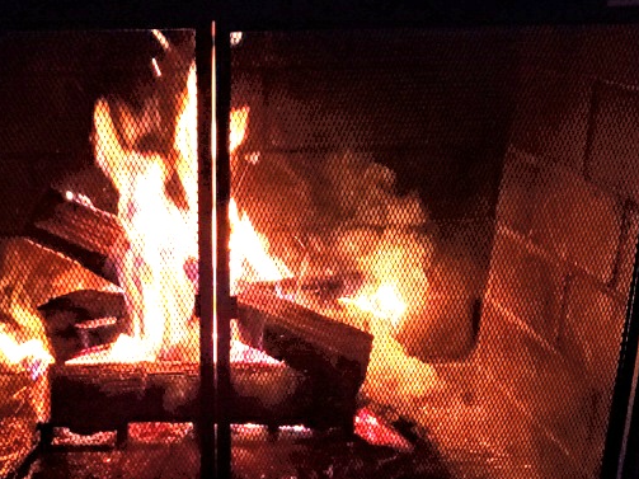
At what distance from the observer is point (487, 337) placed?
1.49 meters

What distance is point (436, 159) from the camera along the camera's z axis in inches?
57.5

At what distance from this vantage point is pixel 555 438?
1.49m

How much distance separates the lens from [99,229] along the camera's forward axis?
4.64ft

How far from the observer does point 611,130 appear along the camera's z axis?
136cm

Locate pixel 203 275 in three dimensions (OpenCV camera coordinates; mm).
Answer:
(-152, 46, 1205)

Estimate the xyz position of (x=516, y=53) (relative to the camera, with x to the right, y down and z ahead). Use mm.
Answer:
(260, -246, 1307)

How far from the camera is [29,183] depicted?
53.2 inches

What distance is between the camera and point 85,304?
146 cm

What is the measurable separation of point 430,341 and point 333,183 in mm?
304

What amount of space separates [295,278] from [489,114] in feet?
1.22

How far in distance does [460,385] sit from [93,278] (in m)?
0.62

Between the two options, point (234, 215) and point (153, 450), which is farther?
point (153, 450)

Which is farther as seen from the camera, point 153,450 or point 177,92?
point 153,450

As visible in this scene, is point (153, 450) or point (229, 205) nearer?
point (229, 205)

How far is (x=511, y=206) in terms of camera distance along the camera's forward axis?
5.04 ft

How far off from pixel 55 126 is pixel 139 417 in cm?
48

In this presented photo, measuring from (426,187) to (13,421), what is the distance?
79 cm

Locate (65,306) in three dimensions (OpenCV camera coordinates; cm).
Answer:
(-41, 11, 145)

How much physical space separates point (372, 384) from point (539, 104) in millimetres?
490

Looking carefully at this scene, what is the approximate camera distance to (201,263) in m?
1.20
